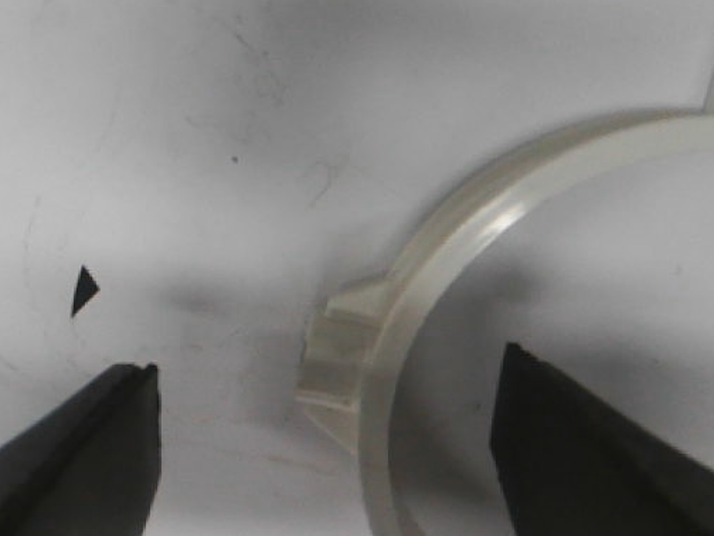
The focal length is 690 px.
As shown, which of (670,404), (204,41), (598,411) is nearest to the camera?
(598,411)

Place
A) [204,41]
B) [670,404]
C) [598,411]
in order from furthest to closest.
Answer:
[670,404] > [204,41] > [598,411]

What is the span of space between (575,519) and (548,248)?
61 mm

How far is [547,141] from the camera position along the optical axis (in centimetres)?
13.5

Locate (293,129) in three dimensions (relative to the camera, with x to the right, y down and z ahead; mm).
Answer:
(-12, -27, 135)

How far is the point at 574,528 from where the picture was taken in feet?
0.32

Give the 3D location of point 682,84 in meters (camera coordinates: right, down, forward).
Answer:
(0.063, -0.035, 0.137)

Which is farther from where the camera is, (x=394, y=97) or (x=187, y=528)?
(x=187, y=528)

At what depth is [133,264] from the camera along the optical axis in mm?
140

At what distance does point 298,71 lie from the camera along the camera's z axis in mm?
132

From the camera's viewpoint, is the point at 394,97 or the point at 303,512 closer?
the point at 394,97

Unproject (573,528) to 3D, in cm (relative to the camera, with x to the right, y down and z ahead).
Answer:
(2.9, 3.5, 9.7)

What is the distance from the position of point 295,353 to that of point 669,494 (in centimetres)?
8.4

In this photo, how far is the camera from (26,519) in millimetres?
72

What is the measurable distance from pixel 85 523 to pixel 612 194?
0.11 meters

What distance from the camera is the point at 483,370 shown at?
150 mm

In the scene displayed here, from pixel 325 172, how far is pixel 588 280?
5.8 centimetres

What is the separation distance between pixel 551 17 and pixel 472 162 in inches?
1.20

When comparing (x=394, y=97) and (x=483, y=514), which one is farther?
(x=483, y=514)

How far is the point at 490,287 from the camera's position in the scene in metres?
0.14

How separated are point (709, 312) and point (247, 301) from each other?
9.5 centimetres

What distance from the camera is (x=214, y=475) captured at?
15.2 centimetres

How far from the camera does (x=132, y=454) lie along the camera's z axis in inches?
4.12
